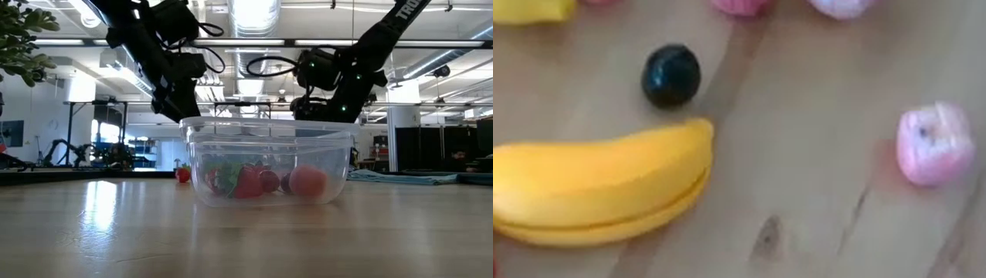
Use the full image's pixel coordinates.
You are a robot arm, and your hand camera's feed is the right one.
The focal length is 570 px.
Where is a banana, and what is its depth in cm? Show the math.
Pixel: (584, 180)
Edges: (581, 140), (596, 245)
Span in pixels = √((596 - 581)² + (245 - 140)²) = 106 px
True span ≈ 3.7 cm
Distance = focal length × true span / span in pixels = 570 × 3.7 / 106 = 19.9 cm
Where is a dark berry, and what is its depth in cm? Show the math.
Pixel: (669, 72)
Edges: (671, 44), (671, 108)
Span in pixels = 108 - 44 = 64 px
True span ≈ 2.4 cm
Distance = focal length × true span / span in pixels = 570 × 2.4 / 64 = 21.4 cm
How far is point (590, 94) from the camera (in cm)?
23.2
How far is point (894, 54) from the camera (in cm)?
24.6
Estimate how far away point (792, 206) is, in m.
0.224
